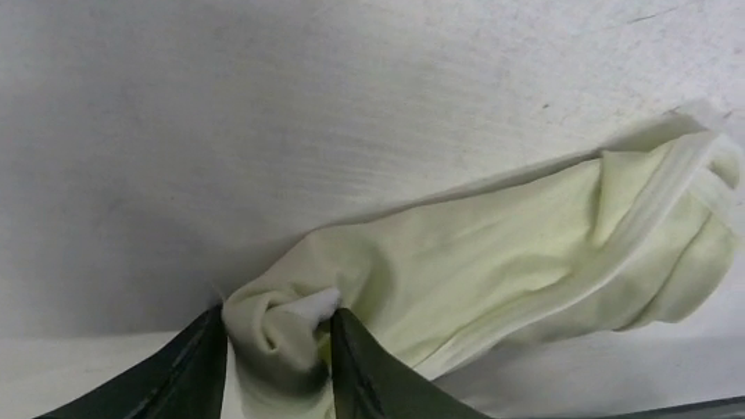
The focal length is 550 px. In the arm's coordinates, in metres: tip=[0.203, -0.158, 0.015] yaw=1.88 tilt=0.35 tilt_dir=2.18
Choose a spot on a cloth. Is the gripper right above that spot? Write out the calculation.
Cloth: at (616, 242)
Going straight down, the gripper lands at: (279, 317)
Offset right in the image ≈ 0.102 m
Offset up in the image ≈ 0.006 m
Image right, in the arm's axes = (cos(yaw), sin(yaw)) = (cos(1.88), sin(1.88)) = (-0.304, 0.953)
Image up, in the arm's axes = (-sin(yaw), cos(yaw)) = (-0.953, -0.304)
Move = offset right · image right + offset up · image up = 0.102 · (-0.304, 0.953) + 0.006 · (-0.953, -0.304) = (-0.037, 0.095) m
Goal = tip + move = (0.203, -0.158) + (-0.037, 0.095) = (0.166, -0.063) m
Distance to move = √((-0.037)² + 0.095²) = 0.102 m
Lined up (within 0.02 m)? 0.102 ≥ 0.02, so no
